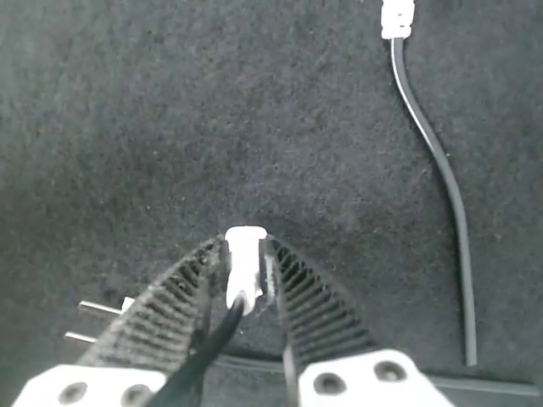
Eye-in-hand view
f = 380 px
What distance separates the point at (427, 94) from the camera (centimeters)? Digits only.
13.3

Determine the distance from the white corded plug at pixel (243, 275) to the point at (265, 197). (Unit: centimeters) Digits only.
3.5

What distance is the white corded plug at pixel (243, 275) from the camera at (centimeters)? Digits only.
11.7

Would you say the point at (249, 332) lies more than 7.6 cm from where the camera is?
Yes.

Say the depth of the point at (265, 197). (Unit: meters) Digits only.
0.142

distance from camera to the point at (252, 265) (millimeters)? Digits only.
120

